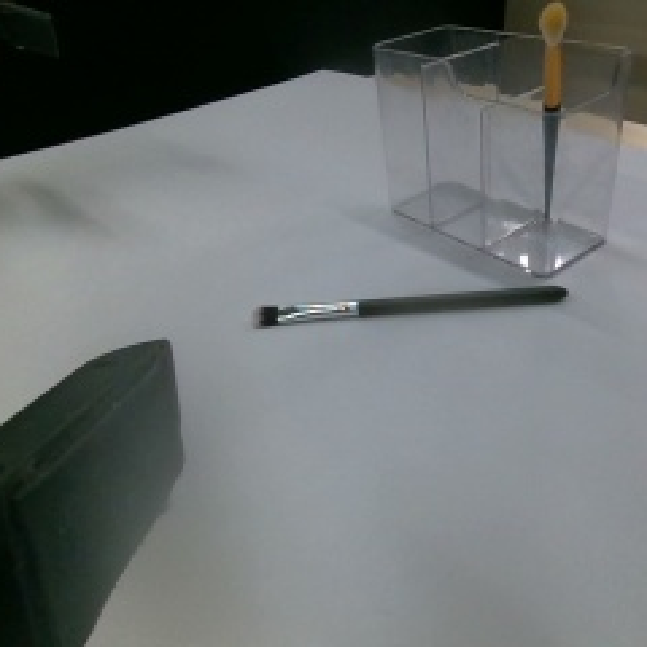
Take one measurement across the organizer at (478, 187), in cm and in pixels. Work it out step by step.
Physical span ≈ 13.1 cm
Edge pixels: (383, 136), (616, 165)
Apparent span = √((616 - 383)² + (165 - 136)²) = 235 px
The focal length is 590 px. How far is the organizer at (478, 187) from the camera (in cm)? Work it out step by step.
Distance from the camera = focal length · physical span / apparent span = 590 · 13.1 / 235 = 32.9 cm
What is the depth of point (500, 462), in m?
0.208
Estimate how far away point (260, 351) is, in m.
0.272
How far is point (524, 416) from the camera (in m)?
0.226
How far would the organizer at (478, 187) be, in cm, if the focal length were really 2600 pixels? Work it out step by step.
Distance from the camera = focal length · physical span / apparent span = 2600 · 13.1 / 235 = 144.9 cm
